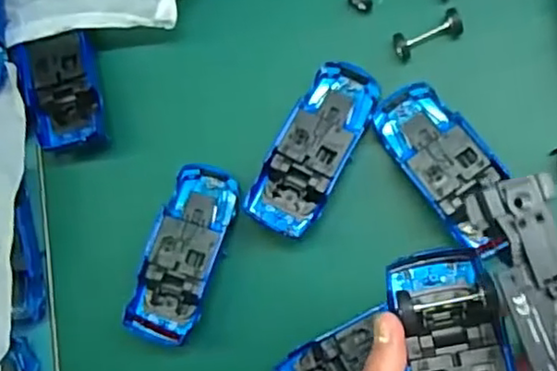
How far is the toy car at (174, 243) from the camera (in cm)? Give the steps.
Edges: (213, 169), (152, 340)
Real size ~ 13.5 cm
Apparent size = sqrt((213 - 152)**2 + (340 - 169)**2) = 182 px
Focal length ~ 660 px
Depth = focal length * real size / apparent size = 660 * 13.5 / 182 = 49.0 cm
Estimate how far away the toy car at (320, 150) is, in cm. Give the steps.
Edges: (356, 67), (270, 230)
Real size ~ 13.3 cm
Apparent size = sqrt((356 - 270)**2 + (230 - 67)**2) = 184 px
Depth = focal length * real size / apparent size = 660 * 13.3 / 184 = 47.7 cm
